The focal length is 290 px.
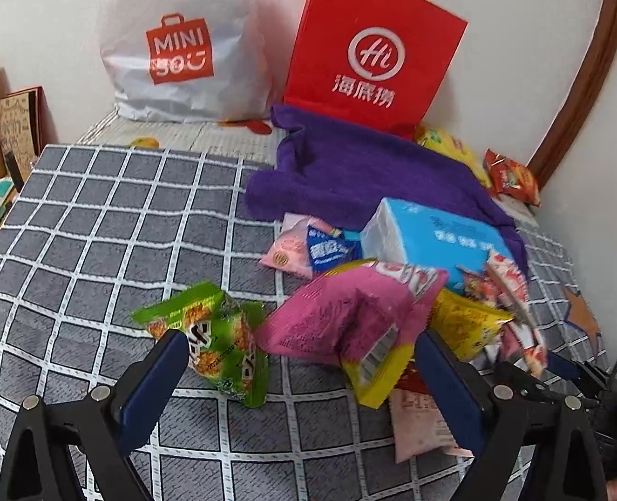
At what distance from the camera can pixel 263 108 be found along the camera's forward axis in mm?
399

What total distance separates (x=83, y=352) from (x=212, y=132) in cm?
31.4

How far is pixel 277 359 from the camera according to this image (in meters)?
0.179

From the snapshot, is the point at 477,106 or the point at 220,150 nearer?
the point at 220,150

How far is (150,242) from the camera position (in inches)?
8.30

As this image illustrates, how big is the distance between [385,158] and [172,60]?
34.0 cm

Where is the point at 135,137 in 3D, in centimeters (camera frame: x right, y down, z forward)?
(-22.7, -15.0, 30.7)

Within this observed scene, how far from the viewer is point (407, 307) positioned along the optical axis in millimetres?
161

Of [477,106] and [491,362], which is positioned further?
[477,106]

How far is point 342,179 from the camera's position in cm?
34.2

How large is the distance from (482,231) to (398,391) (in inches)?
7.23

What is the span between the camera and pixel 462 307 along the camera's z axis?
176mm

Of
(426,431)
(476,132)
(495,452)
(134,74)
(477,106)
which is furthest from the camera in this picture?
(476,132)

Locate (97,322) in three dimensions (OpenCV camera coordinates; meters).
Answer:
(-0.146, 0.050, 0.154)

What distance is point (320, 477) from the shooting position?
130 millimetres

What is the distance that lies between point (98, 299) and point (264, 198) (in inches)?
6.43

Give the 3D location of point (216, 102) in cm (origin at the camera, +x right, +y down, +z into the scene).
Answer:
(-12.6, -20.6, 34.6)

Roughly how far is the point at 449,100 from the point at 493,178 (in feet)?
0.664

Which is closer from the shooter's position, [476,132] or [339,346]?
[339,346]

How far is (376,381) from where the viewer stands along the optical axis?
0.142 m

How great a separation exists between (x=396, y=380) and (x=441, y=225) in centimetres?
15.0

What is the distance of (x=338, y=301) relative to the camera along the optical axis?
0.161 metres

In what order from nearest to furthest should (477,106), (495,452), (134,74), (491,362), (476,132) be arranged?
(495,452) < (491,362) < (134,74) < (477,106) < (476,132)
